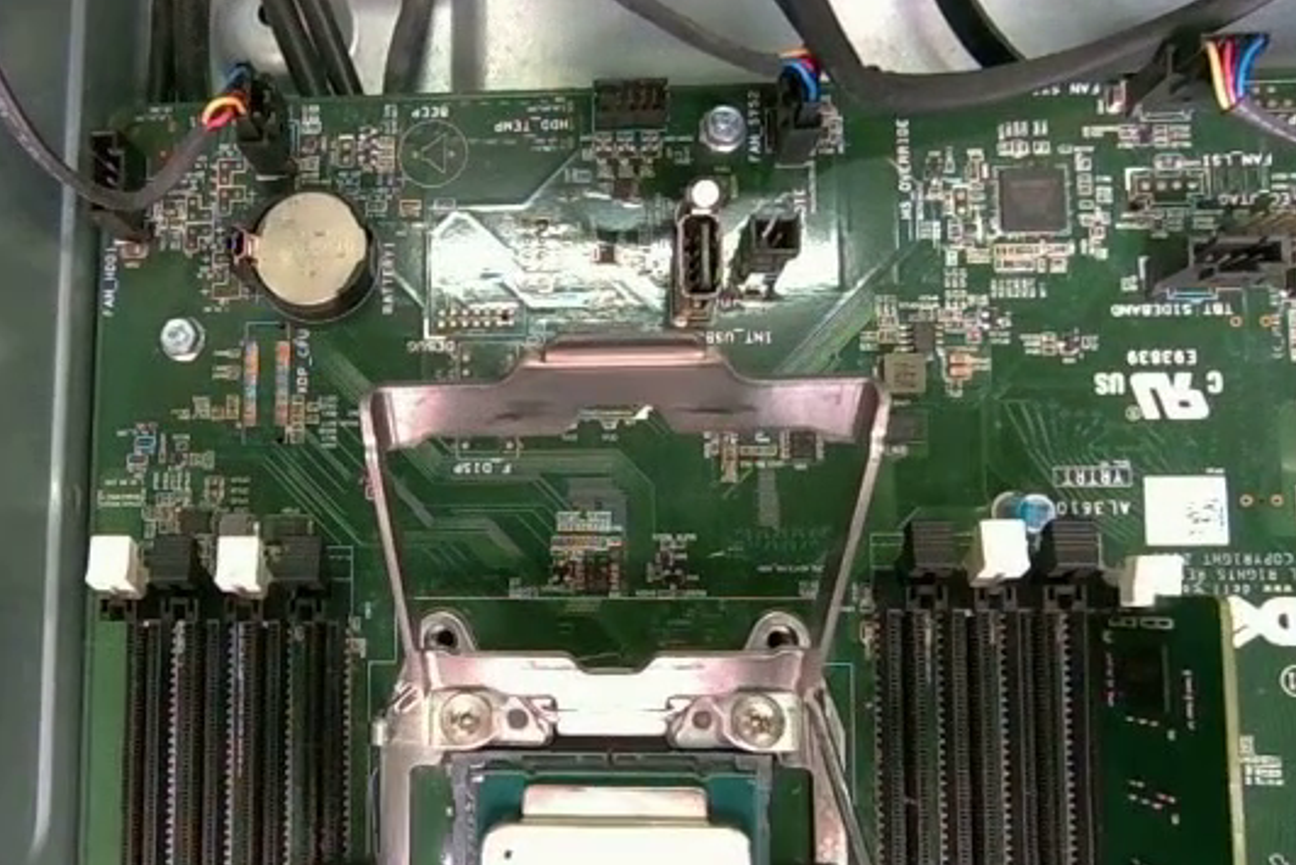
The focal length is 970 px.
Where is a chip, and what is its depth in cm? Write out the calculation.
Position in the image: (1031, 196)
Edge pixels: (997, 199), (1065, 199)
Apparent span = 1065 - 997 = 68 px
Physical span ≈ 1.1 cm
Distance = focal length * physical span / apparent span = 970 * 1.1 / 68 = 15.7 cm
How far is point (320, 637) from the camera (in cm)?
16.0
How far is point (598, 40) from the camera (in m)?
0.183
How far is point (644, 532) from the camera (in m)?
0.162
